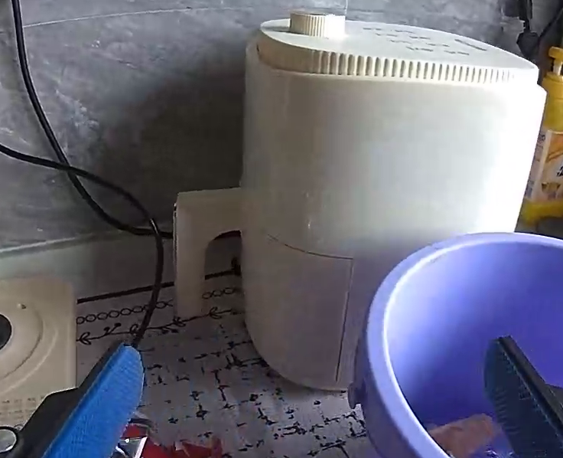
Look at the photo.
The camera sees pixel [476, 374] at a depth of 11.2 inches.
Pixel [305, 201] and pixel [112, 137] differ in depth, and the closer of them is pixel [305, 201].
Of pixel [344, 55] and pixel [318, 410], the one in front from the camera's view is pixel [344, 55].
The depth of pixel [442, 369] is 10.9 inches.
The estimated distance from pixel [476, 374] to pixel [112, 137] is 14.3 inches.
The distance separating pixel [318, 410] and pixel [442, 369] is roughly 4.4 inches.
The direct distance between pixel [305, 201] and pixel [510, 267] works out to 5.1 inches.
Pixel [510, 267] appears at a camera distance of 10.0 inches.
